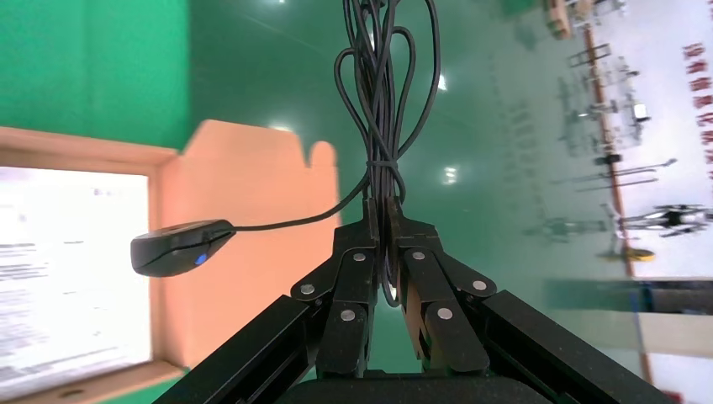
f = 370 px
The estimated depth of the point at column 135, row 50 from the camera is 44.5 centimetres.
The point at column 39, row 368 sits 33.4 centimetres from the camera.
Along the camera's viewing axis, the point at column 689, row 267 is 400.2 centimetres out.
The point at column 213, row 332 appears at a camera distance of 40.1 centimetres.
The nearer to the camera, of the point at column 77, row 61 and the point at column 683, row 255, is the point at column 77, row 61.
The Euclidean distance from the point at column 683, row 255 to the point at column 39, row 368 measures 537.7 centimetres.
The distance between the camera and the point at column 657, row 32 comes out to 408.8 centimetres.
